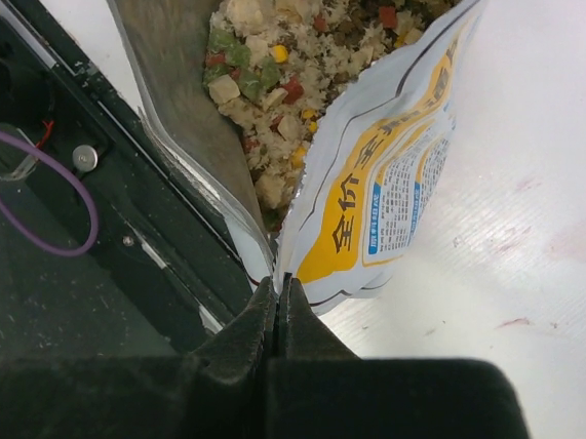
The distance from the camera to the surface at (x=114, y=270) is 457 mm.
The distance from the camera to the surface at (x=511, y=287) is 386 mm.
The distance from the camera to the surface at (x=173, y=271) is 446 mm.
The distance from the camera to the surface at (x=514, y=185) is 378 mm.
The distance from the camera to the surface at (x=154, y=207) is 444 mm.
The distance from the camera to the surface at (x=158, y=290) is 450 mm.
